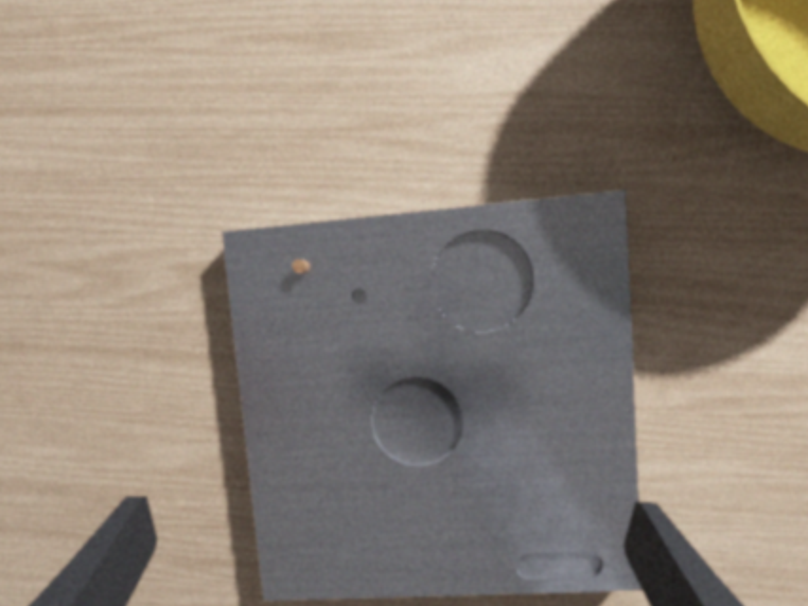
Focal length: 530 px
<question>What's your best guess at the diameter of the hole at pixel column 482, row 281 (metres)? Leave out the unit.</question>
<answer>0.045</answer>
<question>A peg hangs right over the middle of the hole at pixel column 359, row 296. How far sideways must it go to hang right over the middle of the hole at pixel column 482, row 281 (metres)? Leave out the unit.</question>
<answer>0.055</answer>
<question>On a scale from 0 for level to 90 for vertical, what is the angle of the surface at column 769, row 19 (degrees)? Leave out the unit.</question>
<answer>0</answer>
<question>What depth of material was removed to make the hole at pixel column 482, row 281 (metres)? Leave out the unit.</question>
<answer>0.005</answer>
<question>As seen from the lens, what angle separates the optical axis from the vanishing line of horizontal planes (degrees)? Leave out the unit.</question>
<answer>86</answer>
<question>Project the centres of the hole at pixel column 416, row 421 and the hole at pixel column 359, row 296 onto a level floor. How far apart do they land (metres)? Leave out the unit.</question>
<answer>0.063</answer>
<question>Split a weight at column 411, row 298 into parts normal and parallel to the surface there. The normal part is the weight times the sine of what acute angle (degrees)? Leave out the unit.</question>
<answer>90</answer>
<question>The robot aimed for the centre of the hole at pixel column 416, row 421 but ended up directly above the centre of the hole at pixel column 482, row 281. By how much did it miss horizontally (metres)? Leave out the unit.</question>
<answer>0.070</answer>
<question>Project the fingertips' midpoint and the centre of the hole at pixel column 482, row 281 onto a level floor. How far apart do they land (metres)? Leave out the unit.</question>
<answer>0.058</answer>
